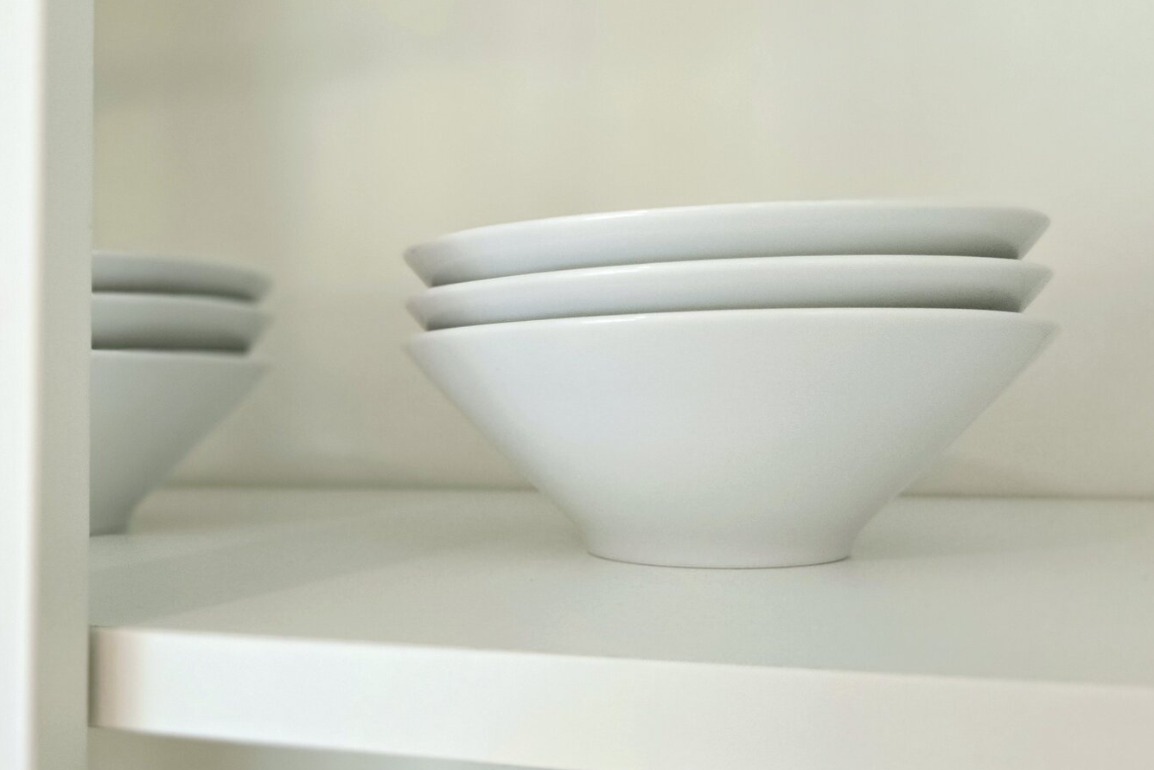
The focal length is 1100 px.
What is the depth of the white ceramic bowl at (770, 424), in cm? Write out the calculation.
Edge pixels: (411, 346), (1044, 346)
True size ≈ 17.8 cm
Size in the image = 1044 − 411 = 633 px
Depth = focal length × true size / size in the image = 1100 × 17.8 / 633 = 30.9 cm
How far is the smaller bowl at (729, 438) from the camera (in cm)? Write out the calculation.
Edge pixels: (412, 353), (1050, 337)
True size ≈ 17.9 cm
Size in the image = √((1050 − 412)² + (353 − 337)²) = 638 px
Depth = focal length × true size / size in the image = 1100 × 17.9 / 638 = 30.9 cm
